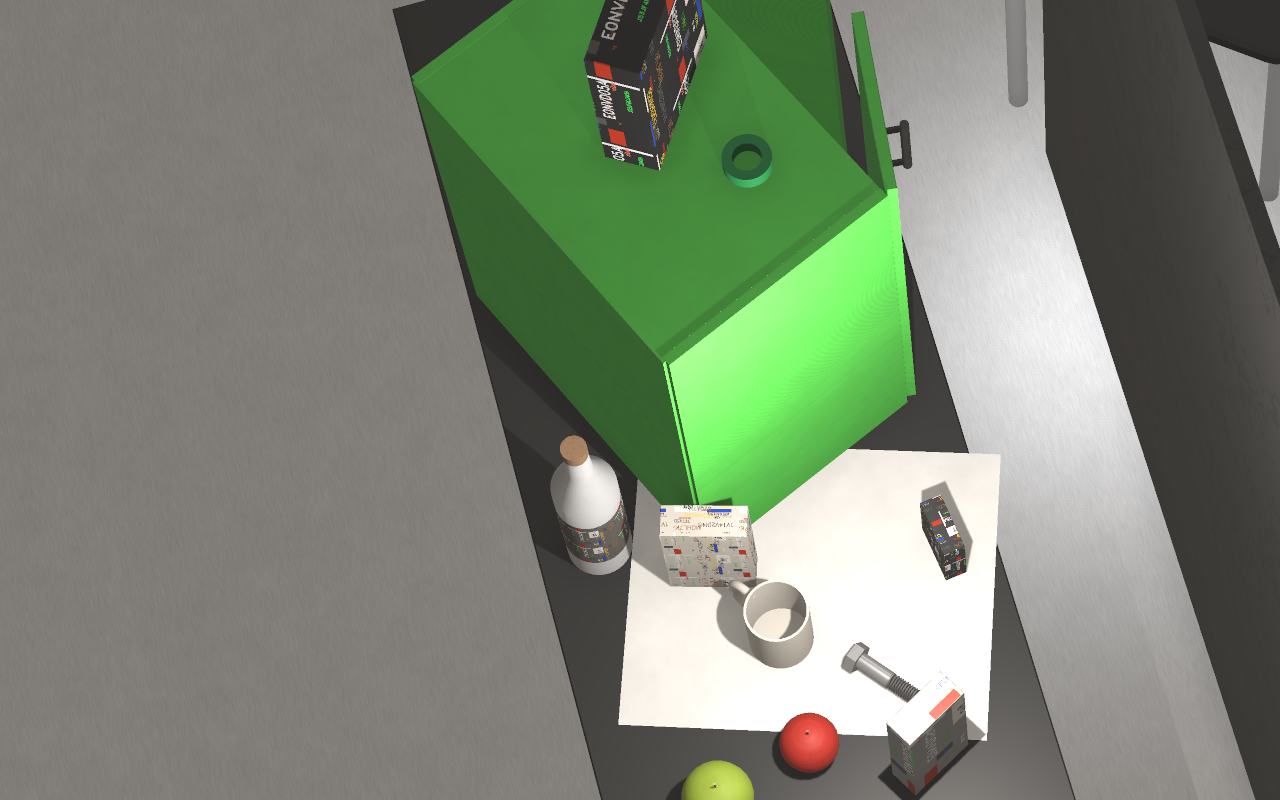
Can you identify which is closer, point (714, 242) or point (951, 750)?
point (714, 242)

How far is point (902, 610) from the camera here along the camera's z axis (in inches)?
210.45

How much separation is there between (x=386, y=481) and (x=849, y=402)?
4.293 ft

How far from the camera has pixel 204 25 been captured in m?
6.773

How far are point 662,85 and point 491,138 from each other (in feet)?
0.750

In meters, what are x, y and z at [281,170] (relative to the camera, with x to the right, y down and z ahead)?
(-0.513, -0.328, 6.673)

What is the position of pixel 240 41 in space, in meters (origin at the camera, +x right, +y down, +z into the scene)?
(-0.579, -0.520, 6.758)

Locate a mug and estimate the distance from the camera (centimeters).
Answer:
[776, 621], 535.0 centimeters

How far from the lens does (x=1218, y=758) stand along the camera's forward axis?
6216 mm

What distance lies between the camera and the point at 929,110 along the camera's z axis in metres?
6.617

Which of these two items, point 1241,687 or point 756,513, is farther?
point 1241,687

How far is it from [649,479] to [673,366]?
0.518 meters

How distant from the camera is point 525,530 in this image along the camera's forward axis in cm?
642.9

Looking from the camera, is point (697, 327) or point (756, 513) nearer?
point (697, 327)

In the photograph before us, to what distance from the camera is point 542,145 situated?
4974mm

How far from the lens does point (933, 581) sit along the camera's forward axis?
5355 mm

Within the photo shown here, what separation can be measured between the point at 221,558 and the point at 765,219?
5.712 feet

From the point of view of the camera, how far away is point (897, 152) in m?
6.597
